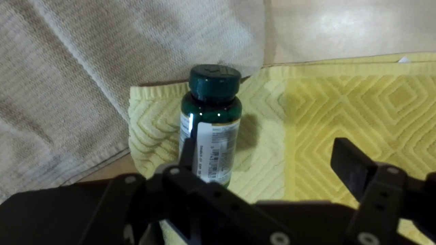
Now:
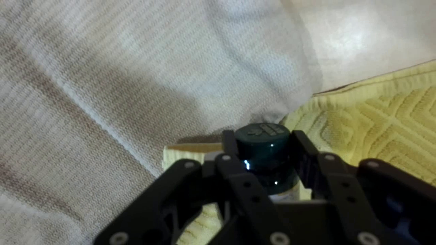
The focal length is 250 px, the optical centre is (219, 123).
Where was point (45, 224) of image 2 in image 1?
[17, 141]
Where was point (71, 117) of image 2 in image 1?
[50, 47]
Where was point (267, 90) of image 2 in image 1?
[233, 54]
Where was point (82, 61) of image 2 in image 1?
out of view
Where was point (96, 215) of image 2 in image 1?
[64, 140]
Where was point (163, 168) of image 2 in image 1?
[129, 106]
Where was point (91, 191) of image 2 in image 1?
[62, 119]
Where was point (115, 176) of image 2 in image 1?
[86, 108]
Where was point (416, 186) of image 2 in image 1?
on the gripper
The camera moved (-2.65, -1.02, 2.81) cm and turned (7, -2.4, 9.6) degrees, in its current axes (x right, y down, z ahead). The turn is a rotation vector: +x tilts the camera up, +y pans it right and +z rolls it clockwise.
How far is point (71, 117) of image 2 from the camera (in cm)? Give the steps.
Same point in image 1: (50, 47)
Lens distortion: small
Corrected for the turn = (50, 47) rotated by (-7, 2.4, -9.6) degrees = (61, 107)
Parallax in x = 61 - 71 = -10 px
Pixels from centre = 61 - 219 = -158 px
Depth = (focal length * move right - pixels from centre * move ahead) / parallax = (250 * (-2.65) - (-158) * 2.81) / (-10) = (-662.5 - (-443.98)) / (-10) = -218.52 / (-10) = 21.9 cm
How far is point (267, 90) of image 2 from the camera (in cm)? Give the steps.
Same point in image 1: (233, 54)
Lens distortion: small
Corrected for the turn = (233, 54) rotated by (-7, 2.4, -9.6) degrees = (234, 84)
Parallax in x = 234 - 267 = -33 px
Pixels from centre = 234 - 219 = 15 px
Depth = (focal length * move right - pixels from centre * move ahead) / parallax = (250 * (-2.65) - 15 * 2.81) / (-33) = (-662.5 - 42.15) / (-33) = -704.65 / (-33) = 21.4 cm
